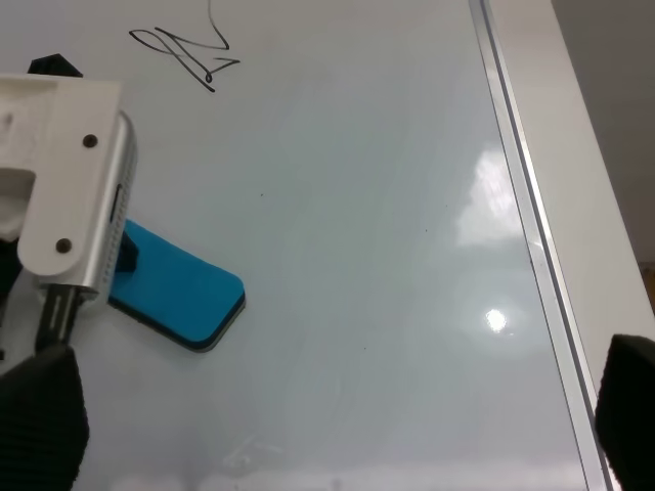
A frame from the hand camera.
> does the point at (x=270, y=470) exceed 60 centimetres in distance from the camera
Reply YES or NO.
NO
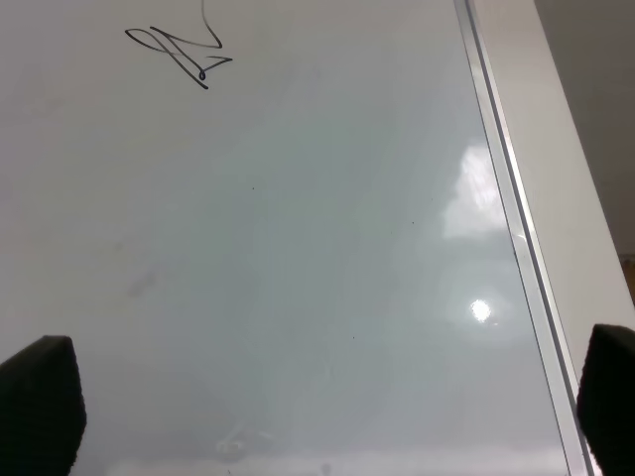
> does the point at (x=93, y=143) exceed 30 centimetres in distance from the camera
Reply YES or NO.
YES
